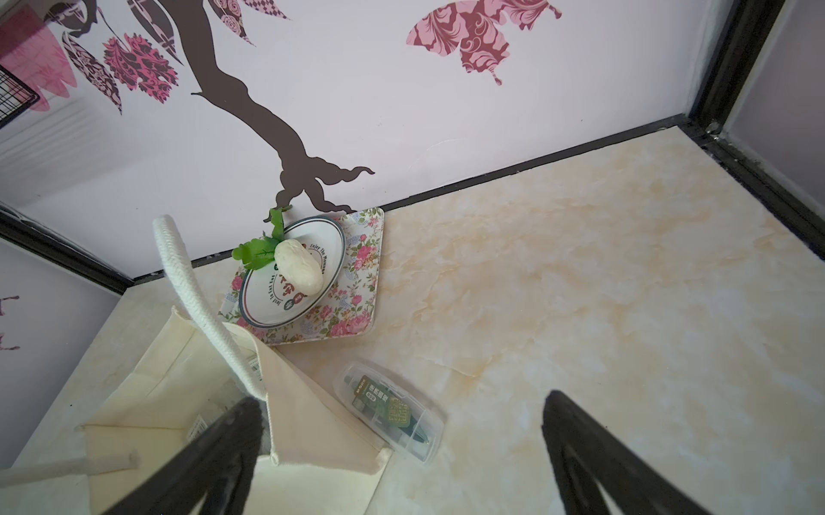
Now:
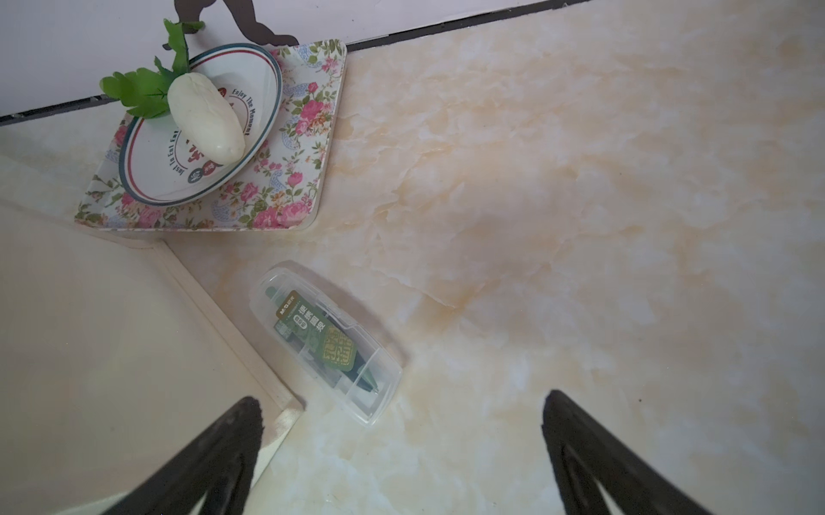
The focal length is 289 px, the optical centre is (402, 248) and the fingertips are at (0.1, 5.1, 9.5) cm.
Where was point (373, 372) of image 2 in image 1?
[423, 428]
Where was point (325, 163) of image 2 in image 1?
[377, 286]
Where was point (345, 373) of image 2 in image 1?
[404, 430]
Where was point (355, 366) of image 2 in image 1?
[410, 424]
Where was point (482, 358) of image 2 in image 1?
[497, 410]
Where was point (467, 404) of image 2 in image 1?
[491, 445]
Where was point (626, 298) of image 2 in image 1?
[585, 356]
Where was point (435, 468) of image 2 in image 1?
[475, 497]
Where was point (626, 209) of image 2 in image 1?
[576, 296]
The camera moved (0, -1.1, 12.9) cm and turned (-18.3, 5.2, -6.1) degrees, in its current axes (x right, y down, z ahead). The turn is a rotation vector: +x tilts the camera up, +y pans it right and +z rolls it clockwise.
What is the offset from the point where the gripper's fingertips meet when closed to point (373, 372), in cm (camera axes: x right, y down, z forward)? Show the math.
Same point in image 1: (423, 428)
Lens distortion: small, but non-square pixels can throw off triangulation
Depth by eye ≈ 18.9 cm
Right of the camera ≈ -1.9 cm
Down from the camera ≈ 7.6 cm
Offset = (right, down, depth) - fingertips = (-1.9, 7.6, 18.9) - (0.1, 5.1, 9.5) = (-2.0, 2.5, 9.4) cm
Between the fingers? no
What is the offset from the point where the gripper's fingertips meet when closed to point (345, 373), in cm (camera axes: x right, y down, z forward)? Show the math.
Same point in image 1: (404, 430)
Lens distortion: small, but non-square pixels can throw off triangulation
Depth by eye ≈ 19.0 cm
Right of the camera ≈ -3.7 cm
Down from the camera ≈ 7.7 cm
Offset = (right, down, depth) - fingertips = (-3.7, 7.7, 19.0) - (0.1, 5.1, 9.5) = (-3.8, 2.6, 9.5) cm
Between the fingers? no
